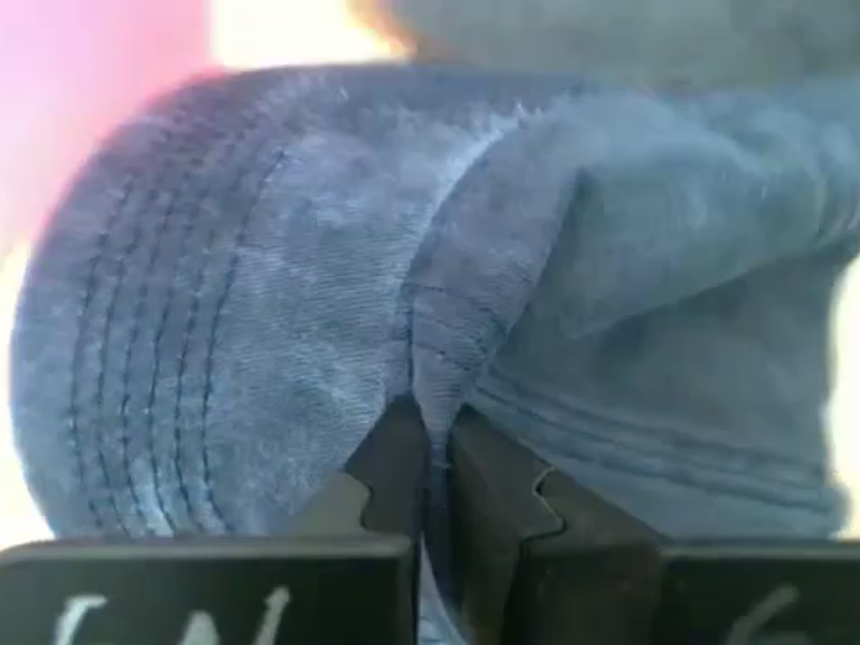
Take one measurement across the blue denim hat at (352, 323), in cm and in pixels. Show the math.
True span ~ 20.3 cm
Edge pixels: (16, 325), (828, 322)
Span in pixels = sqrt((828 - 16)**2 + (325 - 322)**2) = 812 px
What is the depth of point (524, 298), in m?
0.106
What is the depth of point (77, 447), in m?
0.117
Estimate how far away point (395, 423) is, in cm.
9.2
